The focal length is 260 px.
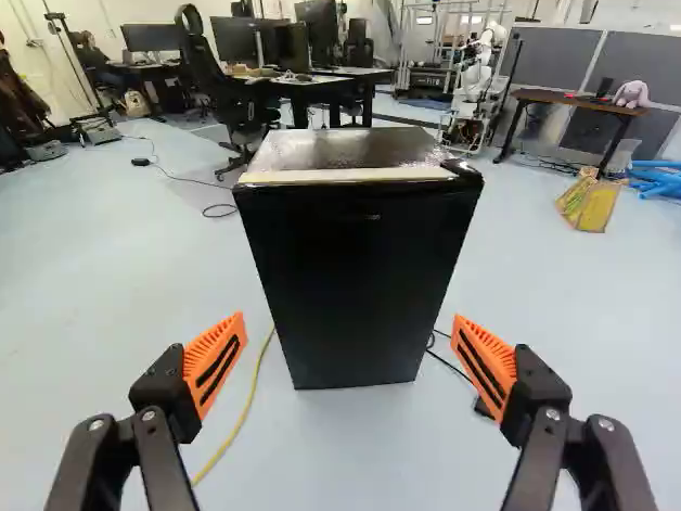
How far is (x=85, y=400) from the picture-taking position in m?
0.921

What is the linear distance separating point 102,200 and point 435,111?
16.383 ft

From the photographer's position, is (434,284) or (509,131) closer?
(434,284)

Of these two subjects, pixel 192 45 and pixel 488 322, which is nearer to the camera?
pixel 488 322

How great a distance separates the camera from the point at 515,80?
8.731 ft

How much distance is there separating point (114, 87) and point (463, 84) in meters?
5.834

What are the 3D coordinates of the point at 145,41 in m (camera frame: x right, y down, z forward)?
(-2.728, -2.996, 3.722)

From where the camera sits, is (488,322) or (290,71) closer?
(488,322)

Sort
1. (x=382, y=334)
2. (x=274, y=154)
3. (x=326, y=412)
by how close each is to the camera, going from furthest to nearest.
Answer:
(x=326, y=412)
(x=382, y=334)
(x=274, y=154)

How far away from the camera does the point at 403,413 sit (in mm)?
857

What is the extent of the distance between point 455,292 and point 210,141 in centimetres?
360.3

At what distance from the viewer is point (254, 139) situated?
2301 millimetres

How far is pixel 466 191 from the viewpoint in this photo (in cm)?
47.8

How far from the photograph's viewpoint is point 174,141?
140.70 inches

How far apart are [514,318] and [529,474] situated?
1356 millimetres

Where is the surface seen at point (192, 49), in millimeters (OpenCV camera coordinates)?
(-1018, -1418, 1839)

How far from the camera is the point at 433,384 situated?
93.5 centimetres

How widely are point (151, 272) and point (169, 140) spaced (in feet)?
9.783

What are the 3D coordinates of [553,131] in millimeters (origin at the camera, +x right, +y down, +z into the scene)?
(2302, -1333, 2725)

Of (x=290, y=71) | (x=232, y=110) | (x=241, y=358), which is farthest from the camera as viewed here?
(x=290, y=71)

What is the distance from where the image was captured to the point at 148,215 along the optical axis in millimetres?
1999

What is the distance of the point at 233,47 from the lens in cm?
233.2

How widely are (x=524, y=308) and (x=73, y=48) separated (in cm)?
699.0
